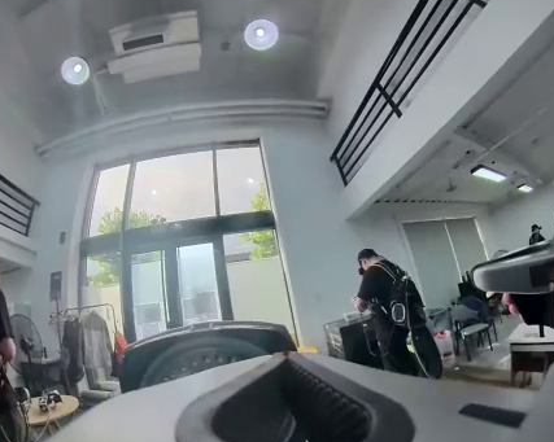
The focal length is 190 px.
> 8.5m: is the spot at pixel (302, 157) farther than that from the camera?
no
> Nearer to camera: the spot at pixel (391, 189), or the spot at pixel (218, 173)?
the spot at pixel (391, 189)
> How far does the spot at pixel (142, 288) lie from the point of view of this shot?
2.64m
